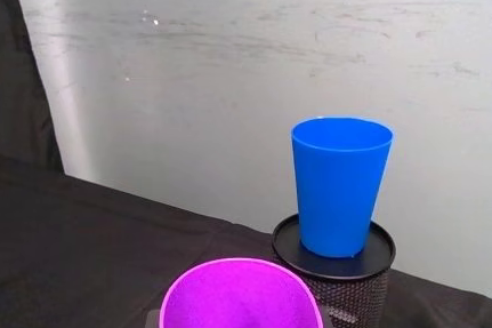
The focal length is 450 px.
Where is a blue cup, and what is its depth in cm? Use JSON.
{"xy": [340, 152], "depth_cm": 26.1}
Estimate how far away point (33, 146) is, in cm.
94.8
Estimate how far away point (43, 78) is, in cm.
99.3
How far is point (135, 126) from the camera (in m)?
0.957
